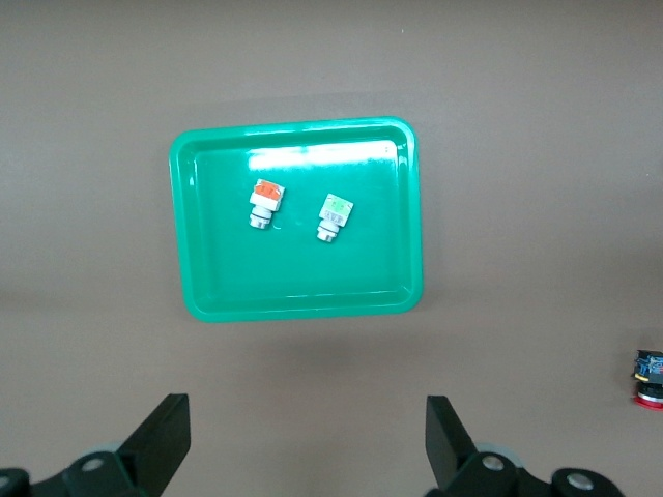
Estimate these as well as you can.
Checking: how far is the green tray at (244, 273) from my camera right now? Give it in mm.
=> Depth: 581 millimeters.
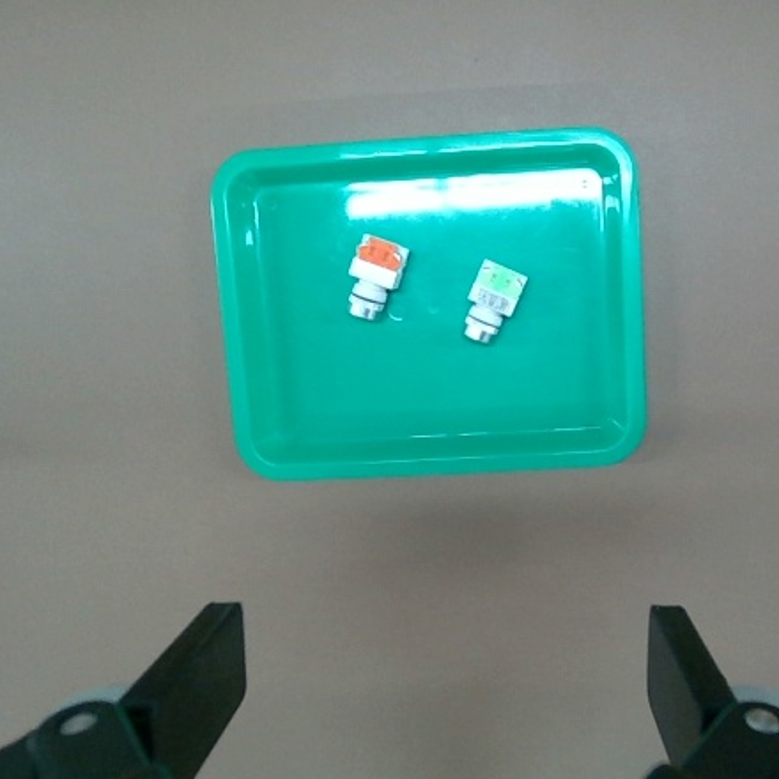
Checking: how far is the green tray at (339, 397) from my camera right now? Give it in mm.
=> Depth: 578 millimeters.
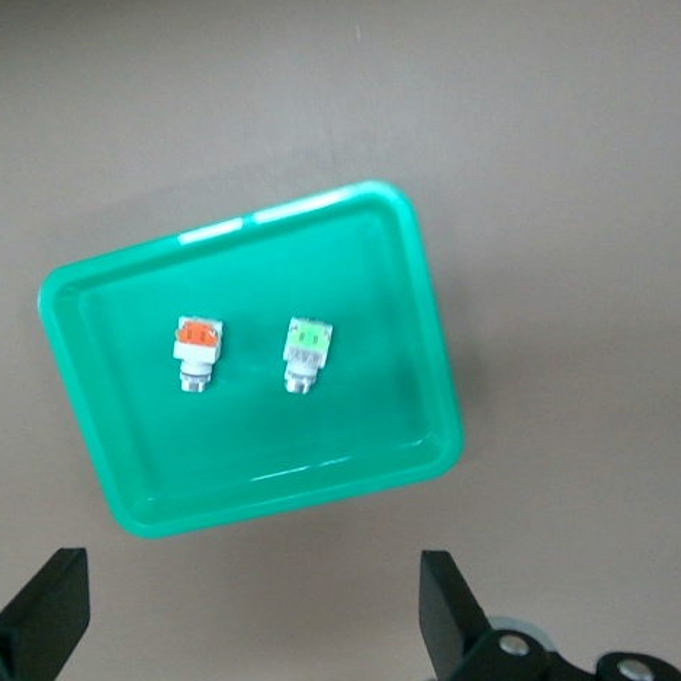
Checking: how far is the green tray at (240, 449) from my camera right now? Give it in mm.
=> Depth: 536 millimeters.
